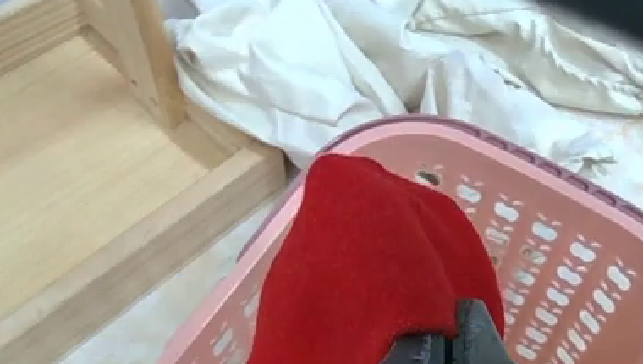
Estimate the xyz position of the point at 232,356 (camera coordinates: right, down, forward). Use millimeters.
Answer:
(-40, 82, 350)

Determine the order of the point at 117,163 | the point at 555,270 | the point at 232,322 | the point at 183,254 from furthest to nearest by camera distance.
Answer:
the point at 117,163 → the point at 183,254 → the point at 555,270 → the point at 232,322

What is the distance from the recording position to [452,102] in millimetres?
506

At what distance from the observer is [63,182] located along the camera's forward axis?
556 mm

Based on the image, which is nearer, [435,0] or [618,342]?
[618,342]

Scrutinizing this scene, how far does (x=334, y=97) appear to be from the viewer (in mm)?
477

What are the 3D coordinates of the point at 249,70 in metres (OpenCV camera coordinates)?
(-0.045, -0.072, 0.499)

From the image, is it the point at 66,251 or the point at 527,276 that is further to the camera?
the point at 66,251

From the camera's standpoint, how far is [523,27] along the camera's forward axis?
1.901 feet

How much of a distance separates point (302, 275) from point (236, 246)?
365 mm

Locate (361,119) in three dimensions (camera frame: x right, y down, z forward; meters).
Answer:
(0.028, -0.041, 0.490)

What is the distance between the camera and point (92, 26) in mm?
624

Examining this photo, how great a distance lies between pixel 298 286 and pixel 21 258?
0.403 m

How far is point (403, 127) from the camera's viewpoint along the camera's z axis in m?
0.361

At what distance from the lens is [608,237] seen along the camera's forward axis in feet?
1.098

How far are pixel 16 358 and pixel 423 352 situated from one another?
40.1 cm

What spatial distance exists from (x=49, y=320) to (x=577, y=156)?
1.214 feet

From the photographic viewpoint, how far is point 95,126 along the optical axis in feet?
1.915

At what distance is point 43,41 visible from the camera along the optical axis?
61.4 centimetres

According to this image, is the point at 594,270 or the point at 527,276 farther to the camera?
the point at 527,276

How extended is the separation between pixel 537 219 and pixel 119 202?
31.0 centimetres

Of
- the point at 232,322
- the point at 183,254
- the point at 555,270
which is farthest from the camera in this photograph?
the point at 183,254

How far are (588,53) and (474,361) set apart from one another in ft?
1.696
